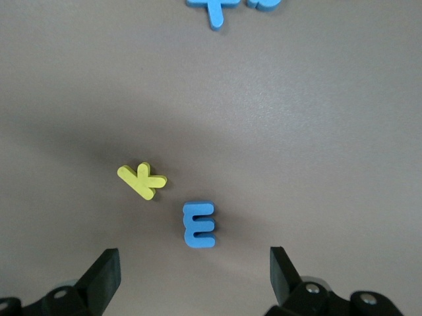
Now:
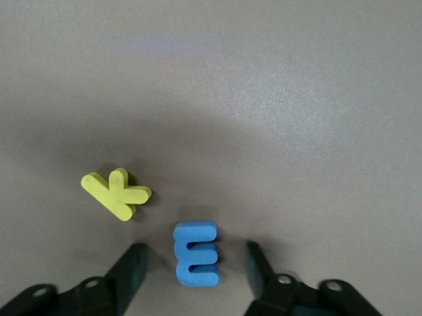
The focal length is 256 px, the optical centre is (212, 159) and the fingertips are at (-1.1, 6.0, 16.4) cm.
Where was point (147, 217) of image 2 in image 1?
[163, 197]
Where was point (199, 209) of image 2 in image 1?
[202, 191]
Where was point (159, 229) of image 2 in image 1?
[172, 205]
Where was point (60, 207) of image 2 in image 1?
[100, 190]
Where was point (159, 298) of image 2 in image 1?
[170, 256]
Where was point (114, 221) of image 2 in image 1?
[139, 200]
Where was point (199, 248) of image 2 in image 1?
[201, 220]
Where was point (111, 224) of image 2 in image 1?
[137, 202]
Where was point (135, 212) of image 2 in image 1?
[155, 194]
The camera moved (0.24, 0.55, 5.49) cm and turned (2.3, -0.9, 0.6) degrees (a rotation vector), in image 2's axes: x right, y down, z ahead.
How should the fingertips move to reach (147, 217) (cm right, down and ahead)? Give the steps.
In image 1: (163, 197)
Lens distortion: small
With the camera's turn undone = (163, 197) rotated by (-2.3, 0.9, -0.6) degrees = (167, 208)
Shift in x = 167 − 147 = 20 px
Pixels from centre = 167 − 212 = -45 px
Depth = (focal length × move right − pixels from centre × move ahead) / shift = (256 × 0.24 − (-45) × 5.49) / 20 = (61.44 − (-247.05)) / 20 = 308.49 / 20 = 15.4 cm
Right of the camera = (x − centre x) × depth / focal length = (147 − 212) × 15.4 / 256 = -3.9 cm
Down from the camera = (y − centre y) × depth / focal length = (217 − 159) × 15.4 / 256 = 3.5 cm
From the fingertips = (right, down, depth) − fingertips = (-3.9, 3.5, 15.4) − (-1.1, 6.0, 16.4) = (-2.8, -2.5, -1.0) cm
Would closing now pinch that exact spot? no
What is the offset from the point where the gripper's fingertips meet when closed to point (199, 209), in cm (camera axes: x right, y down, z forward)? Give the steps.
In image 1: (202, 191)
Lens distortion: small
With the camera's turn undone = (202, 191) rotated by (-2.3, 0.9, -0.6) degrees = (206, 202)
Shift in x = 206 − 199 = 7 px, too small to triangulate
Estimated depth ≈ 14.4 cm
Right of the camera = (x − centre x) × depth / focal length = (199 − 212) × 14.4 / 256 = -0.7 cm
Down from the camera = (y − centre y) × depth / focal length = (209 − 159) × 14.4 / 256 = 2.8 cm
From the fingertips = (right, down, depth) − fingertips = (-0.7, 2.8, 14.4) − (-1.1, 6.0, 16.4) = (0.4, -3.2, -2.0) cm
Would closing now pinch that exact spot? no
